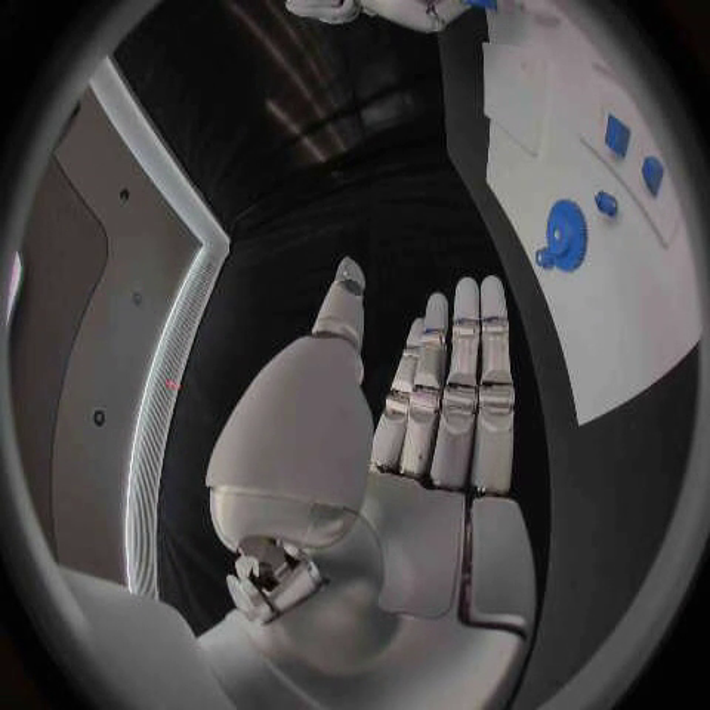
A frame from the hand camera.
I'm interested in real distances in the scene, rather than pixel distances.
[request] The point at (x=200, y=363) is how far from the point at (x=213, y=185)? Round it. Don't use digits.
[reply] Four feet.
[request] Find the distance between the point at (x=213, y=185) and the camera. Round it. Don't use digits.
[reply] Four feet.
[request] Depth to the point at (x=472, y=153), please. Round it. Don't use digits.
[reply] One foot.
